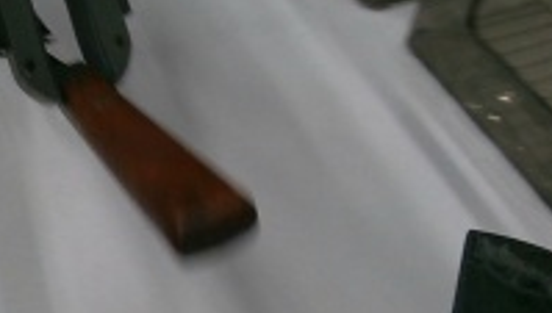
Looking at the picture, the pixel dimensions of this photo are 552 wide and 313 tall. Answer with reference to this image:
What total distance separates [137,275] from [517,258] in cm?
15.0

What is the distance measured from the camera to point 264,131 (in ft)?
0.864

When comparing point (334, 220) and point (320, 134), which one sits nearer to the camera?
point (334, 220)

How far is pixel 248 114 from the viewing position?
10.58 inches

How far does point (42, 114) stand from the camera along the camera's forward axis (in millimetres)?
257

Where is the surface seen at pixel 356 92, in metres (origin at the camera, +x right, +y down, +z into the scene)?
(0.034, -0.028, 0.284)

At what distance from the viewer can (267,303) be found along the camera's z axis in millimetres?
211

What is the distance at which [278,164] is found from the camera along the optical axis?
252 millimetres

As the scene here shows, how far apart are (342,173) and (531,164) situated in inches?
2.79

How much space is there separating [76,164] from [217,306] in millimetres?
86

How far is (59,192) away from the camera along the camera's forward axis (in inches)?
9.09

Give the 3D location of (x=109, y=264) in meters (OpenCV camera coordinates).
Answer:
(-0.061, 0.039, 0.213)

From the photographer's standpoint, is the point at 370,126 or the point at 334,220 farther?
the point at 370,126

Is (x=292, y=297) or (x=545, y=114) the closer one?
(x=292, y=297)

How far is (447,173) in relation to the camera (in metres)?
0.259

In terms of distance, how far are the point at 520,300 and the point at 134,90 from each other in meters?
0.215

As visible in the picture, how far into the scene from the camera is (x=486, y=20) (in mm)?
257

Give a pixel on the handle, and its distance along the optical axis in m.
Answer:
[156,173], 0.152 m
